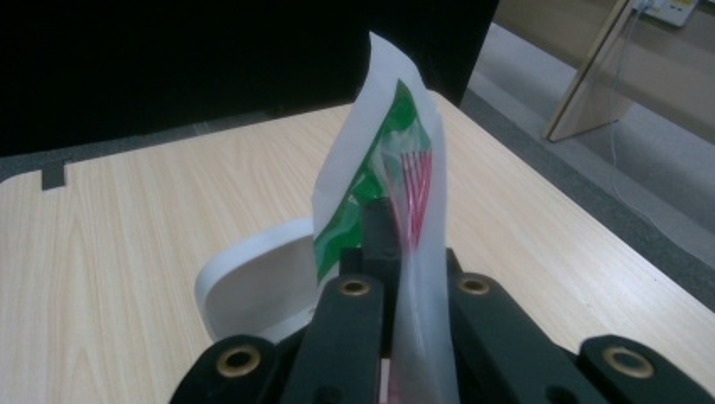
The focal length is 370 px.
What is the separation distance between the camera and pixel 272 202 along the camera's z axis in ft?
1.335

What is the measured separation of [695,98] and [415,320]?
5.425 feet

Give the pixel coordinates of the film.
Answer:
(397, 169)

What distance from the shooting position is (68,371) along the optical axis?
10.68 inches

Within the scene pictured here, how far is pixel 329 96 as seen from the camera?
1019 mm

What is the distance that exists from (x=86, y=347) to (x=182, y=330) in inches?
2.76

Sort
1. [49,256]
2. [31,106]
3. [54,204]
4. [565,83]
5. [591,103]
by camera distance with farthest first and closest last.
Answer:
[565,83], [591,103], [31,106], [54,204], [49,256]

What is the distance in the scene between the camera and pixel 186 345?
0.292 metres

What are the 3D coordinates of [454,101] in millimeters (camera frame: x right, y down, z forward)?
(368, -379, 1384)

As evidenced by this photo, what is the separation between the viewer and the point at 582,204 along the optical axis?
1.402 meters

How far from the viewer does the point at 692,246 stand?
1311 millimetres

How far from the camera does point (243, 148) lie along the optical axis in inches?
18.23

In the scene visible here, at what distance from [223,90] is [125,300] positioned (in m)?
0.655

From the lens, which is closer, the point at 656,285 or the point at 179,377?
the point at 179,377

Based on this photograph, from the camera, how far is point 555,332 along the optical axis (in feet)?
1.101

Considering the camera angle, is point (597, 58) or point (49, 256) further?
point (597, 58)

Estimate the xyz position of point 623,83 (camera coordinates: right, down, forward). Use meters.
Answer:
(1.013, -0.453, 1.385)

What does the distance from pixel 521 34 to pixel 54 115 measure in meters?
1.714

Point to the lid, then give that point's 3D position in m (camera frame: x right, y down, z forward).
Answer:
[255,287], at (-0.046, 0.039, 0.166)
